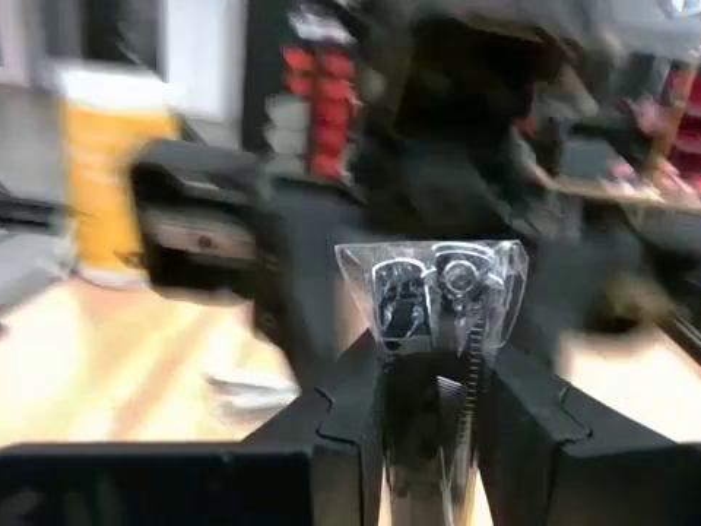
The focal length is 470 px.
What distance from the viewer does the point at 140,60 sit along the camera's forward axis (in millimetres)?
551

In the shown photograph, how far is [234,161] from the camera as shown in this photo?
0.151 meters

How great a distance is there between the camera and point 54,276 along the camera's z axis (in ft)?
1.722

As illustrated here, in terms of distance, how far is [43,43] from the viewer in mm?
4933

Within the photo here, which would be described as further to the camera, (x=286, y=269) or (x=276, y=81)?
(x=276, y=81)

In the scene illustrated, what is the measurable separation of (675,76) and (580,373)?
470.7 cm

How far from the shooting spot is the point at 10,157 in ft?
11.412

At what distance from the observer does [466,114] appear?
5.99 inches

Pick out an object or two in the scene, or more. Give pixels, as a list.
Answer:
- clear packet [434, 292]

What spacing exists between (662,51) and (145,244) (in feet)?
18.250

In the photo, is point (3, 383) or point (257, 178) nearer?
point (257, 178)

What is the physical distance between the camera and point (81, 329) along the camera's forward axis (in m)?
0.442

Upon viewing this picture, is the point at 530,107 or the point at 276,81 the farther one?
the point at 276,81

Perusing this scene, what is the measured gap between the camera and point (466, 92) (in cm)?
14.5

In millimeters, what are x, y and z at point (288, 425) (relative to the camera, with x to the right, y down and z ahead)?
(-8, 21, 63)

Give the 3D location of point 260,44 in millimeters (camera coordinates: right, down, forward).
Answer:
(-725, -1777, 3874)

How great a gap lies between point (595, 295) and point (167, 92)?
0.473 m

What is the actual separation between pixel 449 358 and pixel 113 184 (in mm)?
477
